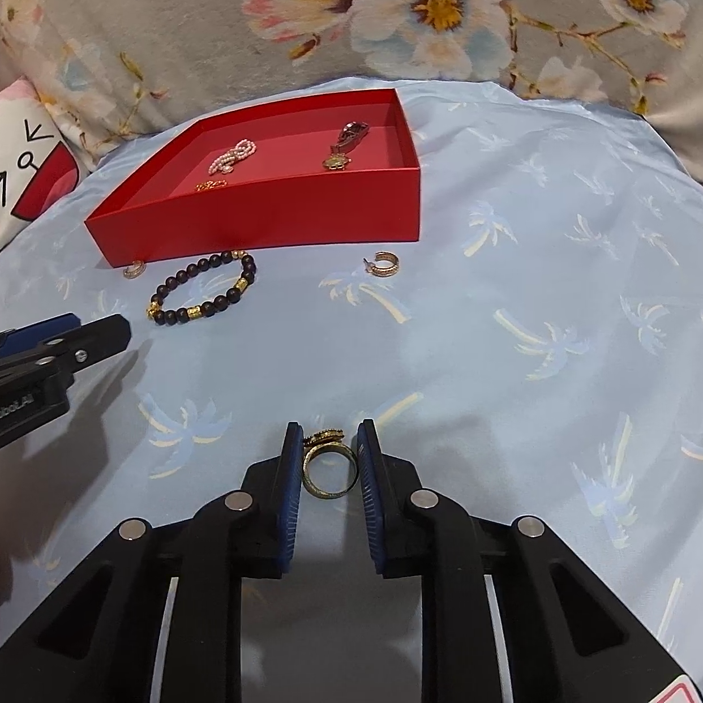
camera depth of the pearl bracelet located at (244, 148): 12.9 inches
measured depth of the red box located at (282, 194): 7.3 inches
